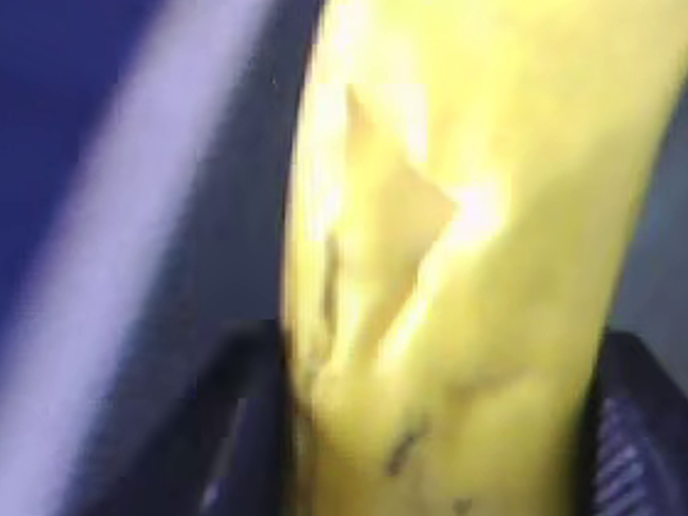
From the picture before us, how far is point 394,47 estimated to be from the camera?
8.8 cm

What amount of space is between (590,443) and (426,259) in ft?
0.08

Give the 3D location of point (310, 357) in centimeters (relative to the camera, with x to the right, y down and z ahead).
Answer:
(-0.3, 0.8, 9.7)

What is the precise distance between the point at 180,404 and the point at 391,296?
0.02 metres

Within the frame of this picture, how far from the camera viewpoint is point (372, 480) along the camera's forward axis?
9.7 cm

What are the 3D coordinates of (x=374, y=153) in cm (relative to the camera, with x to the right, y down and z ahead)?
(0.2, -0.8, 9.1)

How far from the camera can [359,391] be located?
0.10m

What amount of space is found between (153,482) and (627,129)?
4.4cm

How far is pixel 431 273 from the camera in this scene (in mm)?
92

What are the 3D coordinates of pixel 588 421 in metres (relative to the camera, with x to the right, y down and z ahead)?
(0.021, 0.014, 0.102)

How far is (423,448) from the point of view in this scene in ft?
0.31

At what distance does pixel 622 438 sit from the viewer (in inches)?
3.74

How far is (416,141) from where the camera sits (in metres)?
0.09

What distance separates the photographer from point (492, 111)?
8.8 centimetres

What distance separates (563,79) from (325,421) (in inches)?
1.29

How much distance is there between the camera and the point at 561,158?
0.09 meters

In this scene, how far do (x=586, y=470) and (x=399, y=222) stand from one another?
0.093 ft

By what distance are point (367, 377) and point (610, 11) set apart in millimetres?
34
